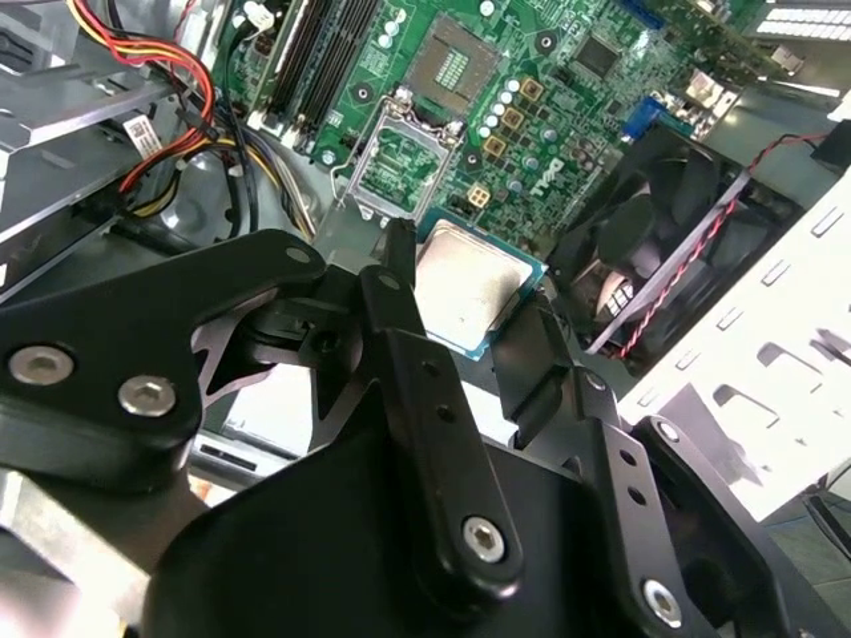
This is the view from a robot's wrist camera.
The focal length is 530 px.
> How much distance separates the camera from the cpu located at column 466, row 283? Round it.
about 15 cm
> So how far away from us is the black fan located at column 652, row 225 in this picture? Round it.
about 22 cm
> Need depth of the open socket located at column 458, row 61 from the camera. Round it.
about 29 cm
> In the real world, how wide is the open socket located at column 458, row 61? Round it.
about 4 cm
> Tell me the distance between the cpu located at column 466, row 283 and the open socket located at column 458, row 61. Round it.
about 20 cm
